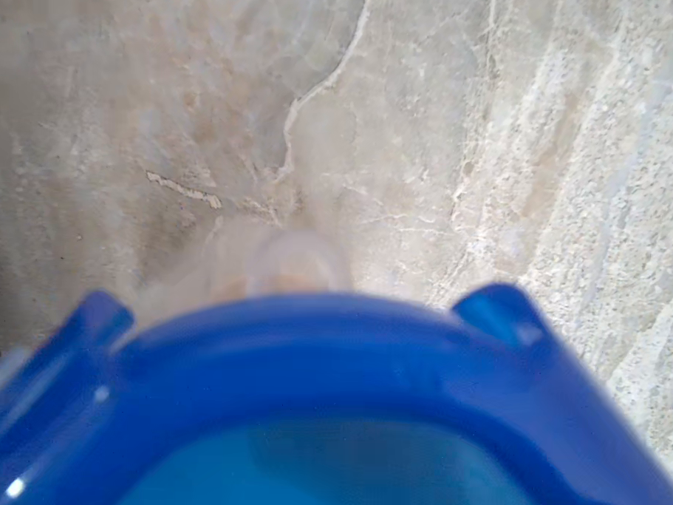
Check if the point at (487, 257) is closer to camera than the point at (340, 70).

no

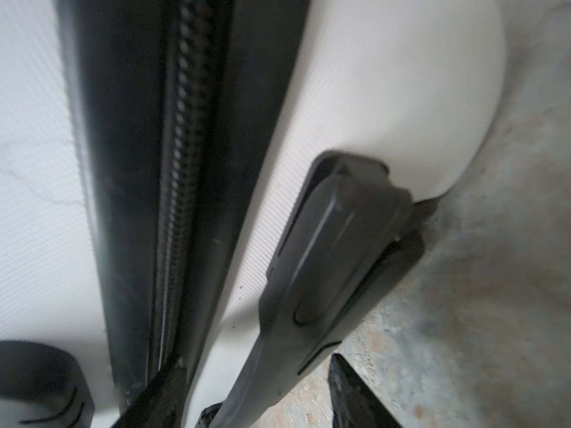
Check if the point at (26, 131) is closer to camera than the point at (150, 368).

yes

